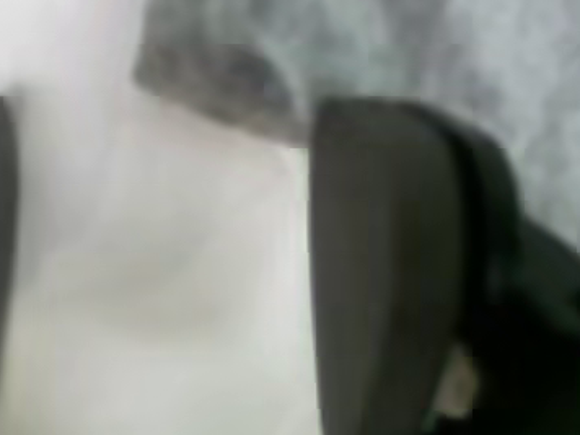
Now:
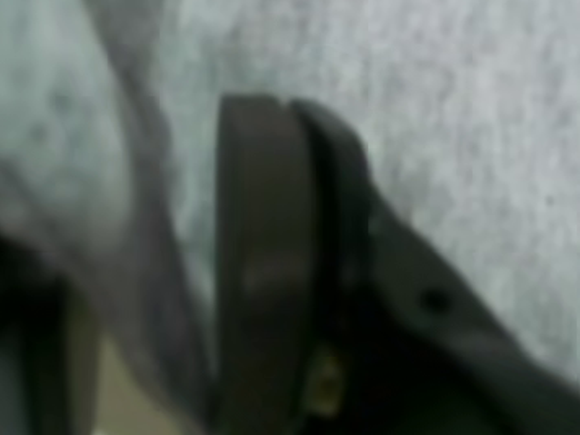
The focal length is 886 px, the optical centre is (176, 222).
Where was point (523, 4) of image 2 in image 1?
out of view
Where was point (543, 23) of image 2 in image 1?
out of view
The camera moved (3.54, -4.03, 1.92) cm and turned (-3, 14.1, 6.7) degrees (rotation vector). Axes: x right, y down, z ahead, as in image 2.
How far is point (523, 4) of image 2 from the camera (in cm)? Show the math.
Match in image 1: out of view, so can't triangulate
Estimated depth ≈ 15.3 cm
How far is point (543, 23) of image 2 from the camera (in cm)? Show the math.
Match in image 1: out of view, so can't triangulate
Estimated depth ≈ 15.4 cm
